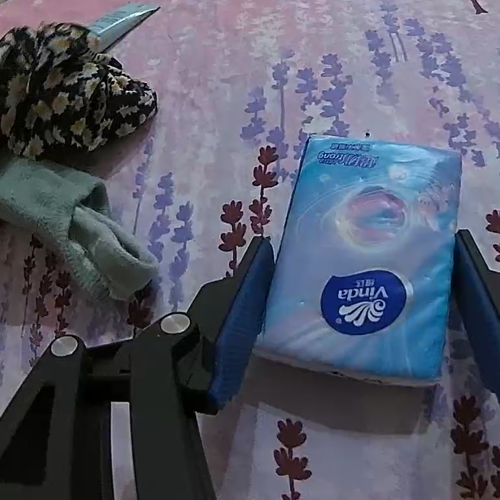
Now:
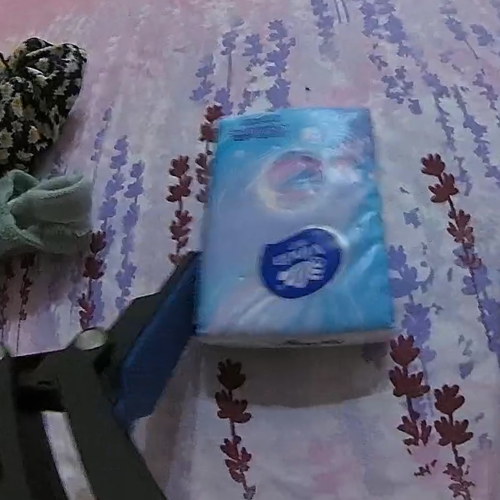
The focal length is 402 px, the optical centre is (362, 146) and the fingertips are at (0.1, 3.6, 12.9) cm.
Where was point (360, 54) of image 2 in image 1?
[420, 97]
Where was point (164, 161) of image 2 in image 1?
[215, 205]
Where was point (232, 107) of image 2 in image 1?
[288, 149]
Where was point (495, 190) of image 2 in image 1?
out of view
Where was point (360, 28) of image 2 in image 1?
[418, 68]
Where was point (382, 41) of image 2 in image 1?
[442, 83]
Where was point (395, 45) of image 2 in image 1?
[455, 88]
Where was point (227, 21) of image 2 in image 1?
[277, 51]
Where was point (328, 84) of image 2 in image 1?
[389, 130]
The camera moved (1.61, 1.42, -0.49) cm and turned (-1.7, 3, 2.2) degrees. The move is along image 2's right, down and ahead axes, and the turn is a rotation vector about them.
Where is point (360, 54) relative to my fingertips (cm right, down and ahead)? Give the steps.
Match in image 1: (420, 97)
Lens distortion: small
Without the rotation = (420, 97) rotated by (1.7, -3, -2.2) degrees = (397, 83)
Shift in x = 397 - 360 = 37 px
Pixels from centre = 397 - 362 = 35 px
Depth = (focal length * move right - pixels from centre * move ahead) / shift = (402 * 1.61 - 35 * (-0.49)) / 37 = (647.22 - (-17.15)) / 37 = 664.37 / 37 = 18.0 cm
Right of the camera = (x - centre x) * depth / focal length = (360 - 362) * 18.0 / 402 = -0.1 cm
Down from the camera = (y - centre y) * depth / focal length = (54 - 146) * 18.0 / 402 = -4.1 cm
Offset = (right, down, depth) - fingertips = (-0.1, -4.1, 18.0) - (0.1, 3.6, 12.9) = (-0.2, -7.7, 5.1) cm
Between the fingers? no
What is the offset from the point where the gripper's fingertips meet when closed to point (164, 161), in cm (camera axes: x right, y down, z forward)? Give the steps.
Match in image 1: (215, 205)
Lens distortion: large, but it mostly cancels out here
Without the rotation = (215, 205) rotated by (1.7, -3, -2.2) degrees = (194, 200)
Shift in y = 200 - 161 = 39 px
Pixels from centre = 200 - 146 = 54 px
Depth = (focal length * move down - pixels from centre * move ahead) / shift = (402 * 1.42 - 54 * (-0.49)) / 39 = (570.84 - (-26.46)) / 39 = 597.3 / 39 = 15.3 cm
Right of the camera ≈ -8.2 cm
Down from the camera ≈ 0.6 cm
Offset = (right, down, depth) - fingertips = (-8.2, 0.6, 15.3) - (0.1, 3.6, 12.9) = (-8.3, -3.0, 2.4) cm
Between the fingers? no
